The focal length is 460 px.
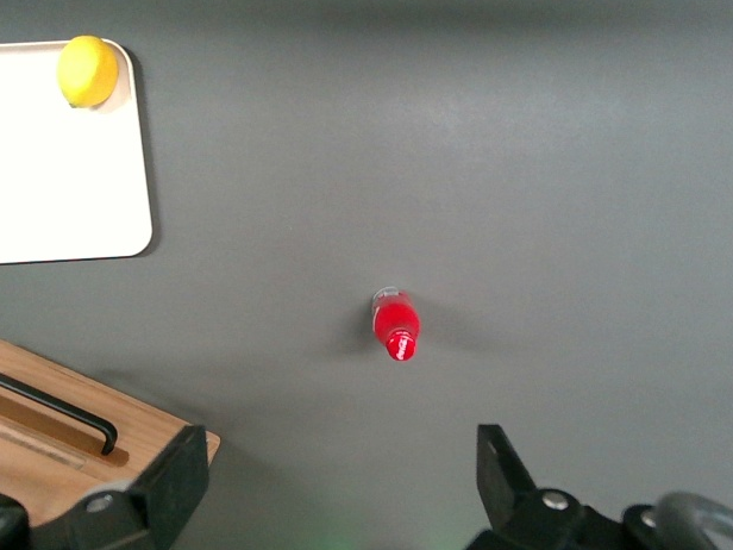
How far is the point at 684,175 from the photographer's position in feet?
1.881

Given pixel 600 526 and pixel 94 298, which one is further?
pixel 94 298

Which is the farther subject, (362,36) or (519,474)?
(362,36)

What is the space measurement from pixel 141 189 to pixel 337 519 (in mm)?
509

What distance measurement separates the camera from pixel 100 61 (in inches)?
20.05

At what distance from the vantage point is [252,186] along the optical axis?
558 mm

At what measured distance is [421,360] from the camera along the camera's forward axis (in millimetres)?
600

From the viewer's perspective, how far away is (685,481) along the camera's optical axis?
63.9 cm

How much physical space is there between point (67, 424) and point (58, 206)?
25.9 cm

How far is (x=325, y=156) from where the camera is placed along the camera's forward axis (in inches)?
21.87

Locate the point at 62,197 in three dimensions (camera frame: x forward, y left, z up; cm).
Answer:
(55.2, 37.0, 9.5)

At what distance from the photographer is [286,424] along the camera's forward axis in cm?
61.0

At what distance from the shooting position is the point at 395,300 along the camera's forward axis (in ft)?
1.769

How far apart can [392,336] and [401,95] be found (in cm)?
28.9

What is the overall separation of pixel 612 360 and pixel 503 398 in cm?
15.3

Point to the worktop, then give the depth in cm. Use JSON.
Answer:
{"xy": [551, 169], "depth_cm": 56.7}

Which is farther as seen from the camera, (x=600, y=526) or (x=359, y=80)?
(x=359, y=80)

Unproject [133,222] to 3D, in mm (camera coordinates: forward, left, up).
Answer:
(560, 286, 65)
